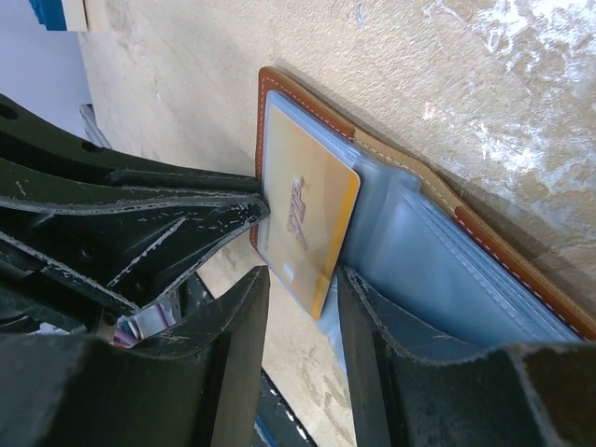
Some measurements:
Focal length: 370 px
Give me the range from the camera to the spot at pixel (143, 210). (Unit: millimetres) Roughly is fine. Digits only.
155
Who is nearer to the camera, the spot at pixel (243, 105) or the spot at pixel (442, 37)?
spot at pixel (442, 37)
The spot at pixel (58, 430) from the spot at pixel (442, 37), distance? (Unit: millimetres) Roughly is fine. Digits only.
108
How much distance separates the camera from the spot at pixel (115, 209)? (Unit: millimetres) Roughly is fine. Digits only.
146
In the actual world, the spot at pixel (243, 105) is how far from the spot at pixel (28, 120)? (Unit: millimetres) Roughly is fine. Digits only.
93
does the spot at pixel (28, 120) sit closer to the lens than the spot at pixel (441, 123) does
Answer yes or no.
no
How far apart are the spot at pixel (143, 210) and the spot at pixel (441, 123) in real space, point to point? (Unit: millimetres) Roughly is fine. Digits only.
119
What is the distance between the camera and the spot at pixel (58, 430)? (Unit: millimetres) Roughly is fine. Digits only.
31
